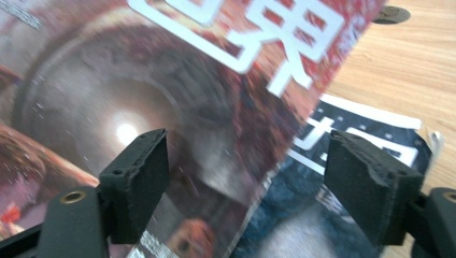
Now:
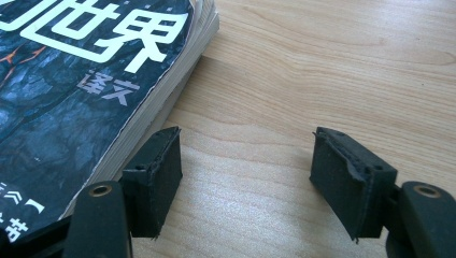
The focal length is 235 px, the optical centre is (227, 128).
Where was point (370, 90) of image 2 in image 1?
out of view
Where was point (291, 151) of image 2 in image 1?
out of view
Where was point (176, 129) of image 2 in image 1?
on the gripper
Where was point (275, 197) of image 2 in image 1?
out of view
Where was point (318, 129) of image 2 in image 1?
on the gripper
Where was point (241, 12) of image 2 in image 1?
[435, 126]
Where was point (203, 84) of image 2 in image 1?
hidden
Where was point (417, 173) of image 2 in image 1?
out of view
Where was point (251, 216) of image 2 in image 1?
out of view
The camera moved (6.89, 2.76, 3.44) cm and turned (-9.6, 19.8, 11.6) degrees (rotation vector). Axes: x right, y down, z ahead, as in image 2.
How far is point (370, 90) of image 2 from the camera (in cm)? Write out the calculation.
Same point in image 1: out of view, so can't triangulate
Depth by eye ≈ 13.1 cm
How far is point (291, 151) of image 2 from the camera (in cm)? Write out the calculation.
Same point in image 1: out of view, so can't triangulate
Depth by eye ≈ 11.3 cm
